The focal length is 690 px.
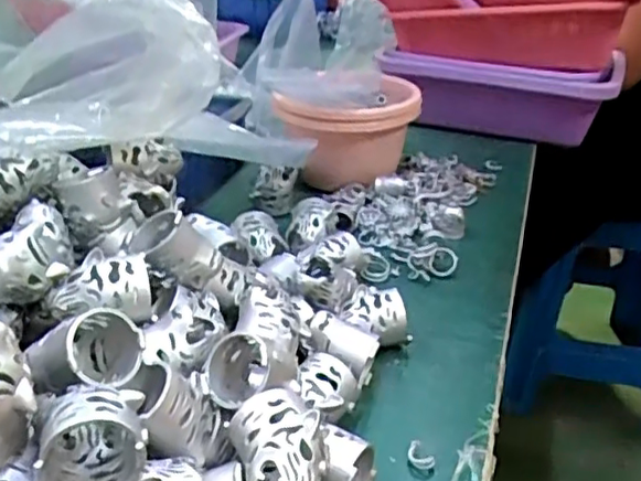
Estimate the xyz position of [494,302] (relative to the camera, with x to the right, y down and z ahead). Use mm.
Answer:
(135, 48, 532)

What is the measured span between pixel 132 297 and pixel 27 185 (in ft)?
0.348

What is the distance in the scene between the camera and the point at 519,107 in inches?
30.24

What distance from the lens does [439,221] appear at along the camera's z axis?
62.1cm

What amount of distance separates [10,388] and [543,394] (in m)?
1.165

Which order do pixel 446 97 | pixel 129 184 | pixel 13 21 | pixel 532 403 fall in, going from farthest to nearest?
1. pixel 532 403
2. pixel 446 97
3. pixel 129 184
4. pixel 13 21

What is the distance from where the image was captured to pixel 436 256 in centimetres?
57.1

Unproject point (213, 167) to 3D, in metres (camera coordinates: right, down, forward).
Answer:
(-0.097, -0.066, 0.632)

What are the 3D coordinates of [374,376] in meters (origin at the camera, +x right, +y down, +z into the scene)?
(0.036, 0.091, 0.464)

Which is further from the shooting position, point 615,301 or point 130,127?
point 615,301

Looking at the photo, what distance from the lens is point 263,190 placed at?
2.167 ft

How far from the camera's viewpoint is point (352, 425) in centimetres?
41.4

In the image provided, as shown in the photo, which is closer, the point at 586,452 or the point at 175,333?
the point at 175,333

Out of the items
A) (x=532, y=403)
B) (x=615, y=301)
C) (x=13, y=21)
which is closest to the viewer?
(x=13, y=21)

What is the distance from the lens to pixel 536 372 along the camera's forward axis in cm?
127.7

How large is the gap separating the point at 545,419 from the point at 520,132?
0.700 metres

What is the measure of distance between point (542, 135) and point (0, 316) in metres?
0.612

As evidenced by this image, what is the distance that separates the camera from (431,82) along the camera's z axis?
78.0 centimetres

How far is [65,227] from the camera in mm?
428

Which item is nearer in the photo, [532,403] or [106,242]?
[106,242]

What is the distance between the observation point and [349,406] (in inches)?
16.22

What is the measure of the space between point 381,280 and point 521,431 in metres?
0.855

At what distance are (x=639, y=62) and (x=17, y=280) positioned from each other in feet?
2.507
